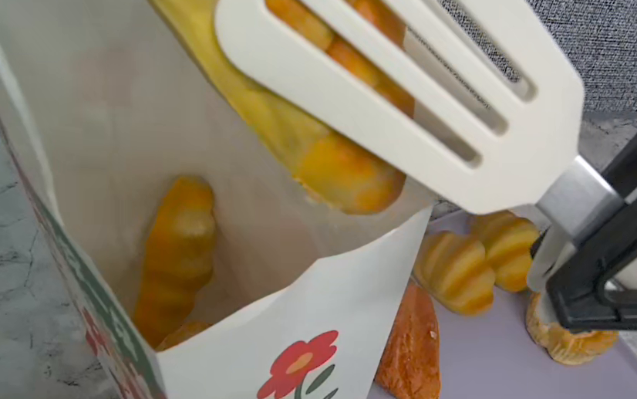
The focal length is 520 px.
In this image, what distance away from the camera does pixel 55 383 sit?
407mm

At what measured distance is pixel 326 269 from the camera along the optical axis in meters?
0.170

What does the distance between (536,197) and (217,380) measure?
114 mm

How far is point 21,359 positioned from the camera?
1.372 feet

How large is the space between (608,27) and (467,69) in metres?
0.709

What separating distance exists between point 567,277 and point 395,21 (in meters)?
0.077

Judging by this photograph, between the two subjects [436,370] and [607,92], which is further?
[607,92]

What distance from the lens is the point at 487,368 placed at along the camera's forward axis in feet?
1.442

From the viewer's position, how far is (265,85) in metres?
0.127

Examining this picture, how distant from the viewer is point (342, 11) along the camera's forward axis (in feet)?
0.400

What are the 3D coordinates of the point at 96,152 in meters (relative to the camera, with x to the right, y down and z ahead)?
(-0.132, -0.023, 0.349)

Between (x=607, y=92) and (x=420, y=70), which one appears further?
(x=607, y=92)

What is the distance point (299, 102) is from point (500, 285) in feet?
1.409

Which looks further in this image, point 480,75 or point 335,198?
point 335,198

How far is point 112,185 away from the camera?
14.59 inches

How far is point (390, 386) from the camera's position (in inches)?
15.76

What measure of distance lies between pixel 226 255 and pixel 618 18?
2.035 feet

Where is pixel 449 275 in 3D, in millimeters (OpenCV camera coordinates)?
(125, 67, 468)

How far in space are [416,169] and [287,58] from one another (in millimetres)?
39

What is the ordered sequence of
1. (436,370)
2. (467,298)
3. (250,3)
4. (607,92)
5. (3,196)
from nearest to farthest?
1. (250,3)
2. (436,370)
3. (467,298)
4. (3,196)
5. (607,92)

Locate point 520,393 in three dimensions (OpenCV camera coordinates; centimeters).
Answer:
(18.2, 16.3, 42.6)

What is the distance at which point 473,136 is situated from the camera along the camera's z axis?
0.422 ft

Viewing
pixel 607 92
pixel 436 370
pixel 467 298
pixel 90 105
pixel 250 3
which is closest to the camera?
pixel 250 3
